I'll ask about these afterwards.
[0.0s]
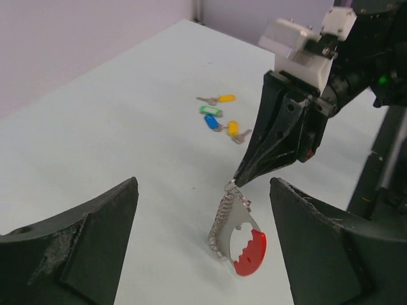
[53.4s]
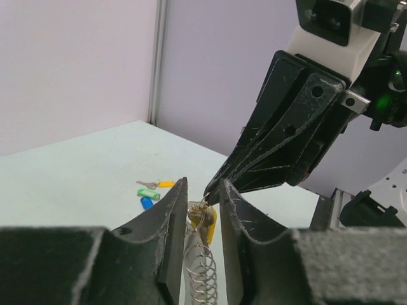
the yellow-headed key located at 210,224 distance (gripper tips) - 2.1in
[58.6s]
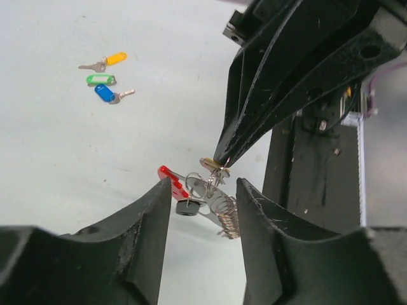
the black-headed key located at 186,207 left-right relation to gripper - Left
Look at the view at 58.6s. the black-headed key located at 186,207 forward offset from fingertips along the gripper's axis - 0.6in
